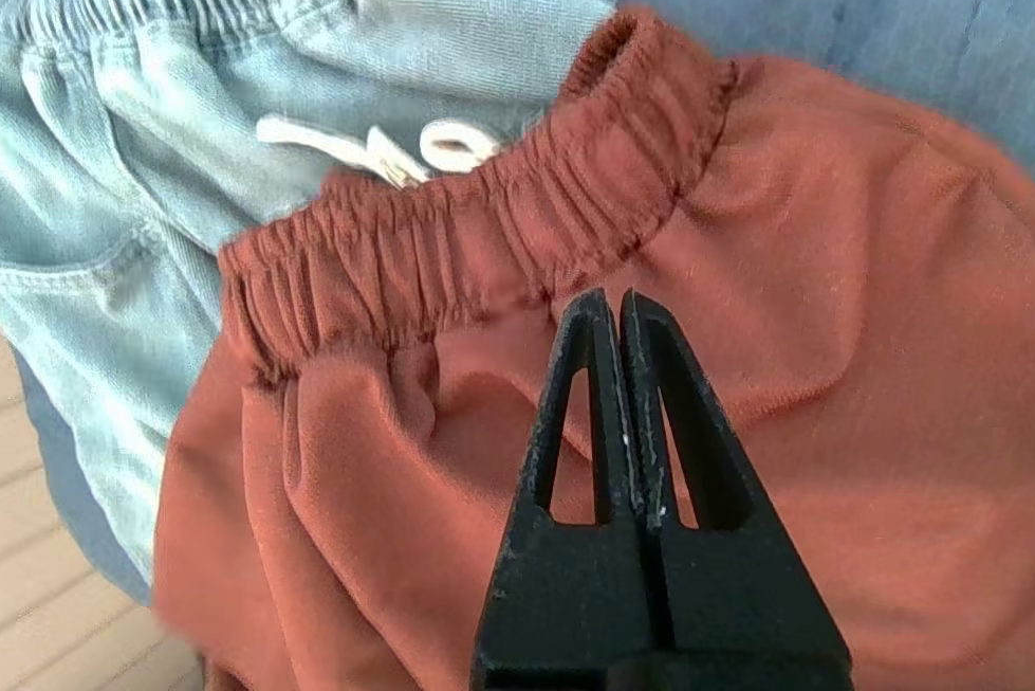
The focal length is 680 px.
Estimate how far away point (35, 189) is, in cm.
29.6
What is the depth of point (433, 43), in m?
0.211
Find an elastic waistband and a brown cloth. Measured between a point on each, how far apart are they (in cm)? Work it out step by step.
Elastic waistband: pixel (390, 264), depth ≈ 16.4 cm
Brown cloth: pixel (963, 345), depth ≈ 16.3 cm
Gap across the image ≈ 14.0 cm
Depth gap = 16.4 − 16.3 = 0.1 cm
Distance = √(gap across the image² + depth gap²) = √(14.0² + 0.1²) = 14.0 cm
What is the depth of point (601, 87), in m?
0.158
